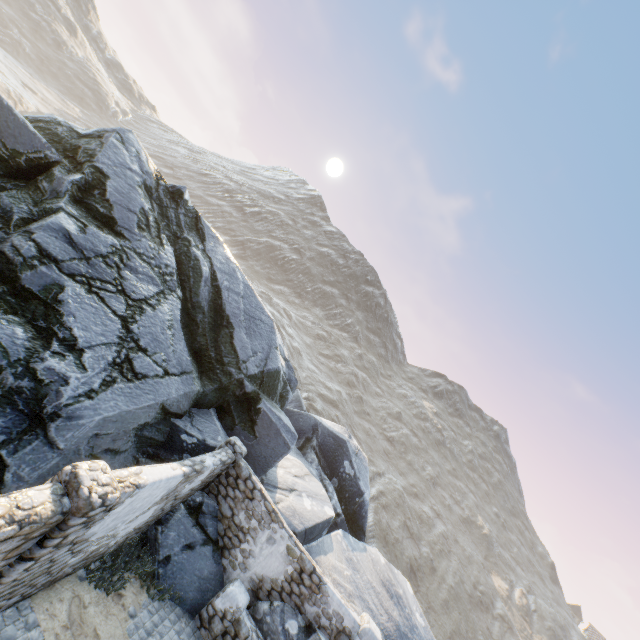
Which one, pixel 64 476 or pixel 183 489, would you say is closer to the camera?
pixel 64 476

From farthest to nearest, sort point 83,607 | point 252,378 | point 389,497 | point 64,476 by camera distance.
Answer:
1. point 389,497
2. point 252,378
3. point 83,607
4. point 64,476

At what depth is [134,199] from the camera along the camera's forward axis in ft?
37.5

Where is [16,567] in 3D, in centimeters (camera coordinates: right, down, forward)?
(-392, 320, 414)

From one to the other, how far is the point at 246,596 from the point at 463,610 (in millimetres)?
38922

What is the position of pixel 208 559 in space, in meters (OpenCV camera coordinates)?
(-3.21, 6.89, 9.21)

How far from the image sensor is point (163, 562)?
27.7 feet

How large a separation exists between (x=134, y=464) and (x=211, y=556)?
11.7ft

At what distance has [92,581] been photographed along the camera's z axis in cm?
694

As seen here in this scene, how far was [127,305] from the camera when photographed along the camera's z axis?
9.27 m

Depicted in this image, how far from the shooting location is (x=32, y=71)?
71.4 m

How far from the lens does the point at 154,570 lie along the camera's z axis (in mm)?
8250

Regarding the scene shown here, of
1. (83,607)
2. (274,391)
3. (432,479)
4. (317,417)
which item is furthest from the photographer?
(432,479)

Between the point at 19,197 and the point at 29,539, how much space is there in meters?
10.3

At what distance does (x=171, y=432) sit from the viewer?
10492 millimetres

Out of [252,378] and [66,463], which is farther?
[252,378]

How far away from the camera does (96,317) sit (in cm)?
834

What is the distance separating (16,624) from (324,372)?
49042 millimetres

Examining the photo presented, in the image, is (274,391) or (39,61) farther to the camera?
(39,61)

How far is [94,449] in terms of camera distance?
7781 millimetres

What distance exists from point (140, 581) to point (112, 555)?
99cm

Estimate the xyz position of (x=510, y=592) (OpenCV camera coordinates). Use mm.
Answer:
(28742, 41115, 48281)

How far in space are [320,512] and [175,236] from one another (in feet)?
42.3
